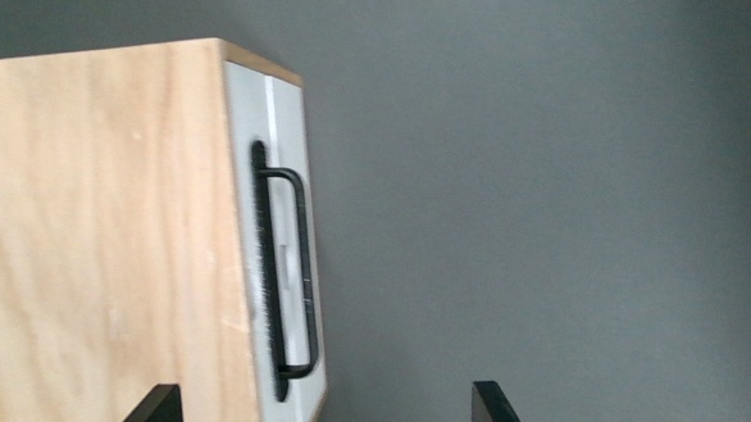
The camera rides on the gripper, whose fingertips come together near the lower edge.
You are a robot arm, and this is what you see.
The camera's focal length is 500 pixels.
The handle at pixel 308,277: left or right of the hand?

left

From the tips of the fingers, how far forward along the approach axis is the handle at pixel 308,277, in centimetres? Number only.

22.0

